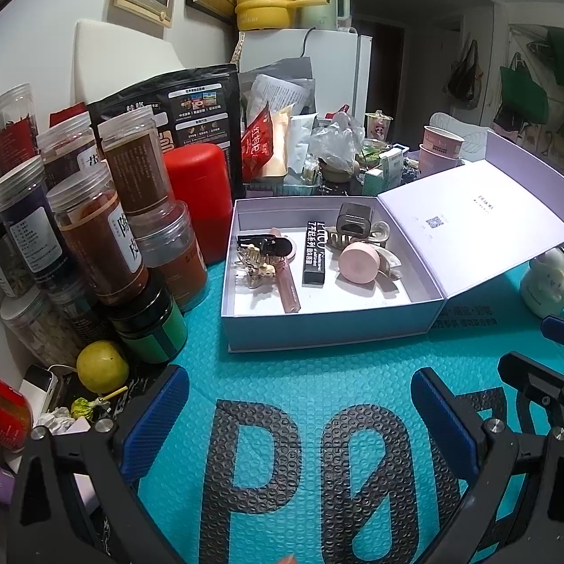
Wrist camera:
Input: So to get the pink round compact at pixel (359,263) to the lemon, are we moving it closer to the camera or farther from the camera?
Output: closer
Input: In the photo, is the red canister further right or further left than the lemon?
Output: right
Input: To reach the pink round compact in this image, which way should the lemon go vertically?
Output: up
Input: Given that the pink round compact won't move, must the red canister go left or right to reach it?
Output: right
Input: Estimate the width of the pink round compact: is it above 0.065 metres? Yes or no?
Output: no
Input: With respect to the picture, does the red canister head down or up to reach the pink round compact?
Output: down
